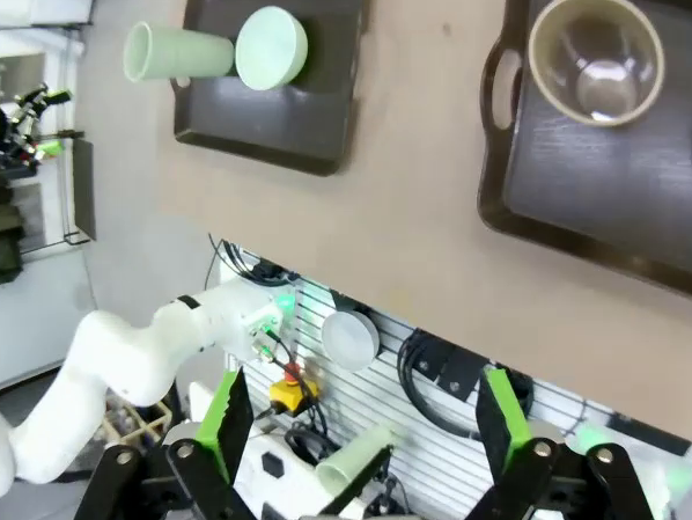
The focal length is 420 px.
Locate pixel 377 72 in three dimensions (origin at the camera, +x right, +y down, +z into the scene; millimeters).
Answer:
(37, -225, 472)

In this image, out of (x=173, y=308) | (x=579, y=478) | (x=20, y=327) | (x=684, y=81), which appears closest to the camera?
(x=579, y=478)

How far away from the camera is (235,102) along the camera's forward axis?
24.46 inches

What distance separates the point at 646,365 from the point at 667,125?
0.247m

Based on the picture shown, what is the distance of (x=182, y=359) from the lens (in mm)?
702

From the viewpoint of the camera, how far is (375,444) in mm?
756

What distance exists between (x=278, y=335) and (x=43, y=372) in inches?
167.73

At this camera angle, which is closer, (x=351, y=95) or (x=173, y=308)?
(x=351, y=95)

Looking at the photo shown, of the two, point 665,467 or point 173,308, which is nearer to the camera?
point 665,467

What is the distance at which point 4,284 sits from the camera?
3054 mm

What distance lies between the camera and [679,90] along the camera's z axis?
27.8 centimetres

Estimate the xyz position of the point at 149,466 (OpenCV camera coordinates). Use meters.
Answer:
(-0.051, 0.053, 0.092)

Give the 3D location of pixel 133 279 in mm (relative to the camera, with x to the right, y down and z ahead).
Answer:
(-1699, 156, 3079)

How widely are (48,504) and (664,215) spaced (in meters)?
3.462

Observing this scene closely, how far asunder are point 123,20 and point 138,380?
305.6 centimetres

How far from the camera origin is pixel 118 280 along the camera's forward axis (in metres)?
3.287

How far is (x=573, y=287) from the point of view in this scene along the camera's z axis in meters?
0.396

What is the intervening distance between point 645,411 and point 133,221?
3162mm

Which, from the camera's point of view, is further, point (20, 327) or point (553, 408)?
point (20, 327)

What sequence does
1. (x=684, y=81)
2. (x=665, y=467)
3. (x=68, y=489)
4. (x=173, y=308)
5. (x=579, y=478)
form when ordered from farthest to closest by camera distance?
(x=68, y=489) > (x=173, y=308) > (x=665, y=467) > (x=684, y=81) > (x=579, y=478)

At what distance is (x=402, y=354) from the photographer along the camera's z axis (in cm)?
71.6

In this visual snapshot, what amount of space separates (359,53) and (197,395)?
39.73 inches

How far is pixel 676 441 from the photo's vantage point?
449 millimetres
